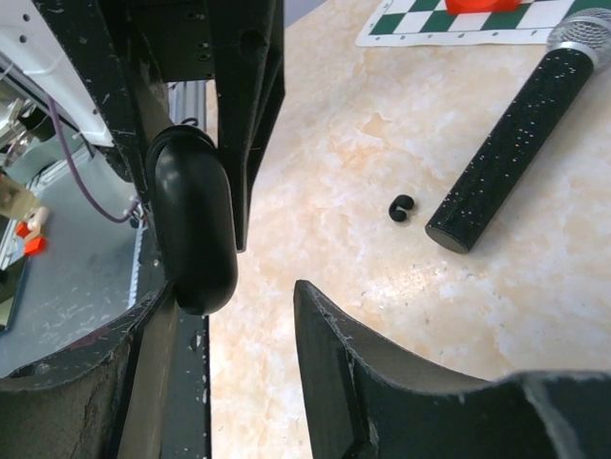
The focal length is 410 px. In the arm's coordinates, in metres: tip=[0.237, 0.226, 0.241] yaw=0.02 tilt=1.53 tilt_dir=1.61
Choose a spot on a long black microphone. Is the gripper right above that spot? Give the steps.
Long black microphone: at (585, 37)
Spot straight below the gripper: (236, 289)
Gap right in the picture ≈ 0.217 m
Gap up in the picture ≈ 0.247 m
Picture right, in the arm's axes = (cos(yaw), sin(yaw)) = (cos(0.02), sin(0.02)) = (1.000, 0.020)
Picture up, in the arm's axes = (-sin(yaw), cos(yaw)) = (-0.020, 1.000)
Move = gap right × picture right + gap up × picture up = 0.217 × (1.000, 0.020) + 0.247 × (-0.020, 1.000) = (0.212, 0.251) m
New position = tip + move = (0.237, 0.226) + (0.212, 0.251) = (0.449, 0.477) m
Distance to move = √(0.212² + 0.251²) = 0.329 m
Lined up (within 0.02 m)? 0.329 ≥ 0.02, so no
